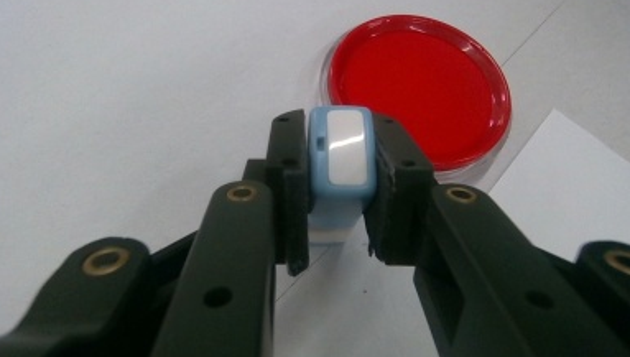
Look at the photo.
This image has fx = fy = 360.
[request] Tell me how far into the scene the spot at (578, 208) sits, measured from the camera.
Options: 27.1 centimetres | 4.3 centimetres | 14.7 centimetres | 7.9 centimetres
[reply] 14.7 centimetres
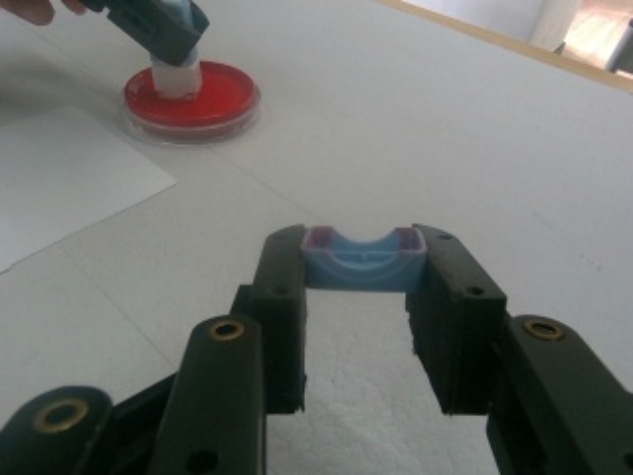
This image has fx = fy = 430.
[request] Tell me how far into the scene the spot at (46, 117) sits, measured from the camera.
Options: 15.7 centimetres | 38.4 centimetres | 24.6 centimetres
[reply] 24.6 centimetres
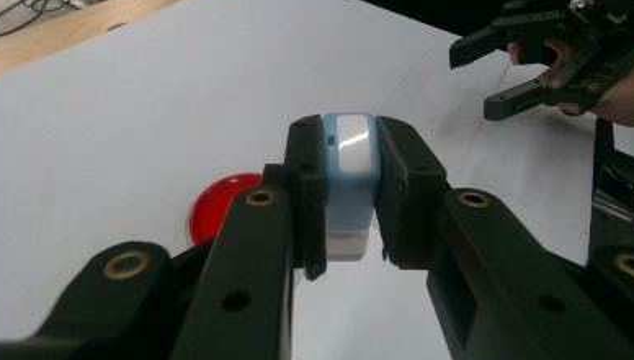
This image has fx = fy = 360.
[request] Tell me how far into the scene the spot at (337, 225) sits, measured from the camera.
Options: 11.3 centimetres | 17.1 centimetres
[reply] 11.3 centimetres
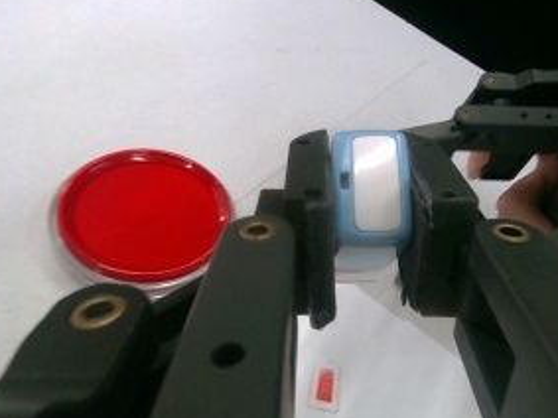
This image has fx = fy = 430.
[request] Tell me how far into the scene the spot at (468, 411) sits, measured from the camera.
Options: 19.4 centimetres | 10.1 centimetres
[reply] 19.4 centimetres
